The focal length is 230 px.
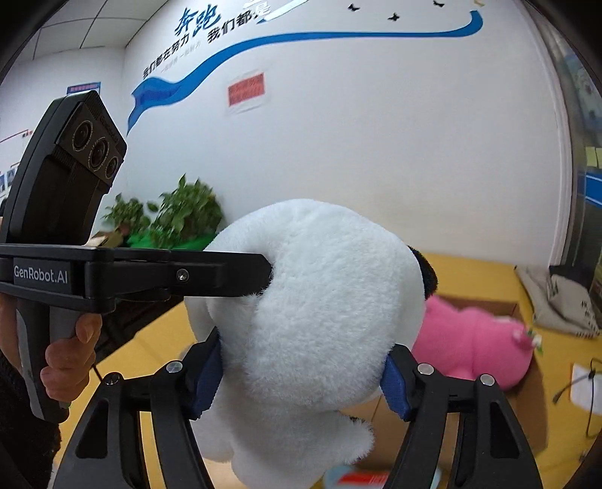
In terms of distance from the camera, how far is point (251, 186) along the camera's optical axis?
3.535ft

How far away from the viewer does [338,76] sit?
2.263 feet

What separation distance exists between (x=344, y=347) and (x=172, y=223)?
114.4cm

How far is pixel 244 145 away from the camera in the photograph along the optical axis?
1008mm

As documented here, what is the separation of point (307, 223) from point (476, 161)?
853 millimetres

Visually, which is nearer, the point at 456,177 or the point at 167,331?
the point at 167,331

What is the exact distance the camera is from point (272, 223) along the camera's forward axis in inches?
4.18

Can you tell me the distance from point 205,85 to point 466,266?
59.93 inches

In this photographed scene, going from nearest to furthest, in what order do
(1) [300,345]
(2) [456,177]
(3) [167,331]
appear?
(1) [300,345]
(3) [167,331]
(2) [456,177]

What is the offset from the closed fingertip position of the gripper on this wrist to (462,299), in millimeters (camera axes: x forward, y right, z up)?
(253, 331, -45)

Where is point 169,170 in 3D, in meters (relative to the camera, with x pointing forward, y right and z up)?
(1.347, -0.895, 0.613)

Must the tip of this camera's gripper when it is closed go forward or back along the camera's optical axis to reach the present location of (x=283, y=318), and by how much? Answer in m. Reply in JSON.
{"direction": "back", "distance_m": 0.041}

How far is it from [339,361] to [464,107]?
916 millimetres

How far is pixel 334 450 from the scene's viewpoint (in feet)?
0.286

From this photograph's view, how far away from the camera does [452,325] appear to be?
0.296m

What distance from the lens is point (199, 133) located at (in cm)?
110.6

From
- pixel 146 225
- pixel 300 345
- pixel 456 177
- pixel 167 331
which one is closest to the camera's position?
pixel 300 345

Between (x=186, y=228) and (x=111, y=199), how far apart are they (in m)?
1.356

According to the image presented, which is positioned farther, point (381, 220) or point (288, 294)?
point (381, 220)

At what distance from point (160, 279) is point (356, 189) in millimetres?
875

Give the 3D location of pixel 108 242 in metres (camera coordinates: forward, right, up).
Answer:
(1.086, -1.182, 0.107)

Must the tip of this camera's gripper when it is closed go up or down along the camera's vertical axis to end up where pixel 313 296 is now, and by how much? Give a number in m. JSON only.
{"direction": "up", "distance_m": 0.022}

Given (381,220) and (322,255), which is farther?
(381,220)

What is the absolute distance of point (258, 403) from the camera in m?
0.088

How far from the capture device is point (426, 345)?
0.970 feet

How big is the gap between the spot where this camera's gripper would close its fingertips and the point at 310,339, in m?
0.044

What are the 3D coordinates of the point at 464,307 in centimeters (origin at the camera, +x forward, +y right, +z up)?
(37.7, 33.4, -9.6)
